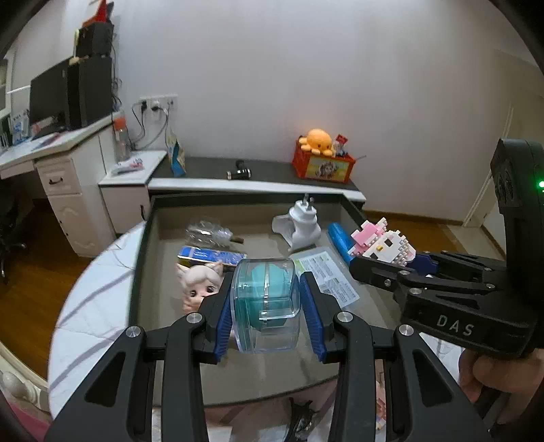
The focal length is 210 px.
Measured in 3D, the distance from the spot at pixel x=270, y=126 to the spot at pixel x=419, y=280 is 1211 millimeters.
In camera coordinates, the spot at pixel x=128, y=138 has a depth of 979 millimeters.
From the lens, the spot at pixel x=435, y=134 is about 1210 millimeters away.
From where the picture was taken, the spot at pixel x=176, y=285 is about 211 millimeters away.
